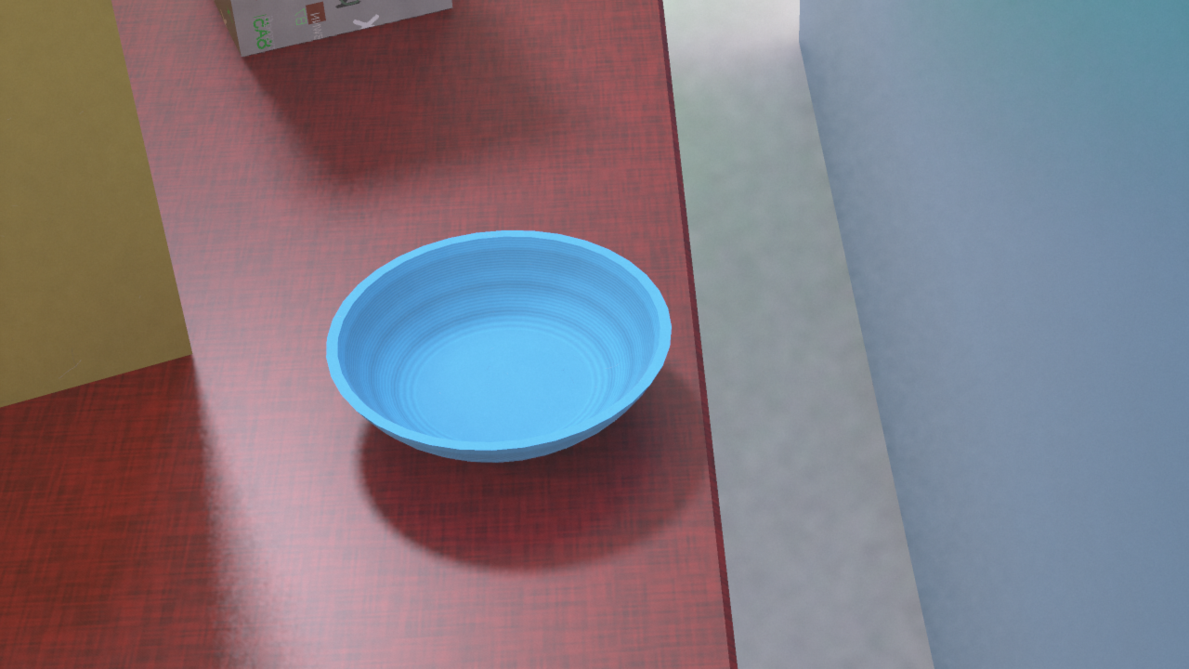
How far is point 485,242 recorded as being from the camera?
54.2cm

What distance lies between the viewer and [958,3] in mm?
1130

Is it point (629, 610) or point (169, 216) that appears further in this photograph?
point (169, 216)

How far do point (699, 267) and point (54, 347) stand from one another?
3.971ft

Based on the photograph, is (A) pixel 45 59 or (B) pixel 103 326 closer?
(A) pixel 45 59

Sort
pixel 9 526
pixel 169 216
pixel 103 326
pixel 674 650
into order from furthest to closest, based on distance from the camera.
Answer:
pixel 169 216 → pixel 103 326 → pixel 9 526 → pixel 674 650

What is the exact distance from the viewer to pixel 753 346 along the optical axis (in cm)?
161.9

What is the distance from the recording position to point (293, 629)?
46.0 cm

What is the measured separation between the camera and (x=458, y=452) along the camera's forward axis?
47.6 cm

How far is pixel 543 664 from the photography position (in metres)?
0.448

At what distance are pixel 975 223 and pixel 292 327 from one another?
64.3 centimetres

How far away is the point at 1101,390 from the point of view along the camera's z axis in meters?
0.847

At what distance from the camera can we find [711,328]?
1.640m

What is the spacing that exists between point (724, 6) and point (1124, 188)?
1.307m

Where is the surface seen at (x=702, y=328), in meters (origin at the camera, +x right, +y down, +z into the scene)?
(0.093, -0.005, 1.640)

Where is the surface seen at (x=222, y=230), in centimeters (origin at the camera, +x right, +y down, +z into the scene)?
(-11.5, -3.2, 58.9)

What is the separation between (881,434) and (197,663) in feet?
3.683
